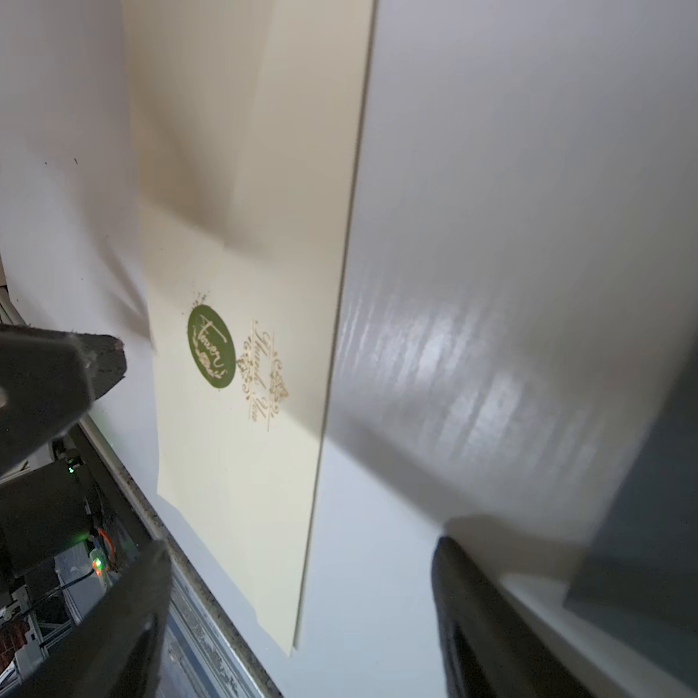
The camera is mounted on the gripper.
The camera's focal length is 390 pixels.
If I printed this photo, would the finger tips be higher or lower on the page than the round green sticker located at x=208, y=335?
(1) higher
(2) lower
2

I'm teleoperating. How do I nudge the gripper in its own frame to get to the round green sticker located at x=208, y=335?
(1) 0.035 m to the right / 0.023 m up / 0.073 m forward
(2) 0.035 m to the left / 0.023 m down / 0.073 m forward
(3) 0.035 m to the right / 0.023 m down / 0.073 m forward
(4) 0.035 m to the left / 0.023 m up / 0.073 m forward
4

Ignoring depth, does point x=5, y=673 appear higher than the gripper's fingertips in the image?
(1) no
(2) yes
1

